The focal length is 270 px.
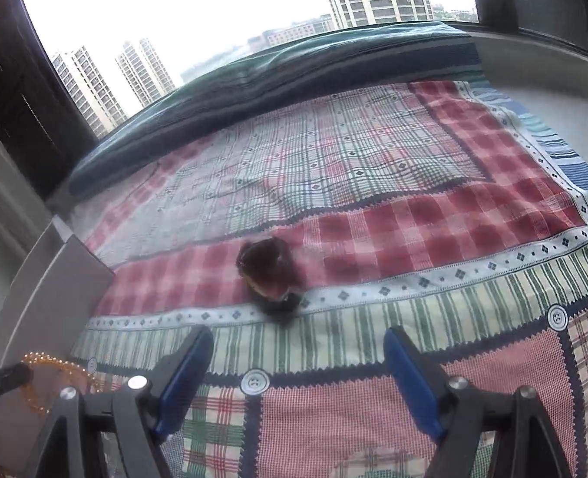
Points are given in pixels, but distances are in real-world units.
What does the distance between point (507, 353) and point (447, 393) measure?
12.8 cm

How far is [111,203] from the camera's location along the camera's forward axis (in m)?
0.556

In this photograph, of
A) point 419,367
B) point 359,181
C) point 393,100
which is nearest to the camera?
point 419,367

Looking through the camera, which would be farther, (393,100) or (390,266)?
(393,100)

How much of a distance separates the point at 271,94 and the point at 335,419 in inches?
21.53

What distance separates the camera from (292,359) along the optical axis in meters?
0.186

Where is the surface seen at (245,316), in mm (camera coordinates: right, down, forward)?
(-43, 68, 225)

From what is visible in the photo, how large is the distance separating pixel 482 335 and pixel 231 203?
1.054 ft

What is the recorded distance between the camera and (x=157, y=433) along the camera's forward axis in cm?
5.1

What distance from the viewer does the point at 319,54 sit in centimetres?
44.0

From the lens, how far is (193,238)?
0.328m

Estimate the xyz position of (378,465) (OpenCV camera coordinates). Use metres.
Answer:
(0.052, 0.137, 0.113)

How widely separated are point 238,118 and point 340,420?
0.558m

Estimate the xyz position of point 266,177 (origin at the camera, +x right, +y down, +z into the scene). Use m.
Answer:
(-0.037, -0.084, 0.355)

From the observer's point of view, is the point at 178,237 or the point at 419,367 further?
the point at 178,237

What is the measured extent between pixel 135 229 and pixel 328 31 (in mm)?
621

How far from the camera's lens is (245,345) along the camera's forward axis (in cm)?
20.5

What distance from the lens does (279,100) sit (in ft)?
1.637

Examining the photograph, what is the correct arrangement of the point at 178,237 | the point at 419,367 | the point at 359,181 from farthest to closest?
the point at 178,237 → the point at 359,181 → the point at 419,367

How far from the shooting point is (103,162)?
1.977ft

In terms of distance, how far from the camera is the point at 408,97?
39.2 cm

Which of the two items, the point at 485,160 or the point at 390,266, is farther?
the point at 485,160

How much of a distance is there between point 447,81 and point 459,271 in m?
0.441
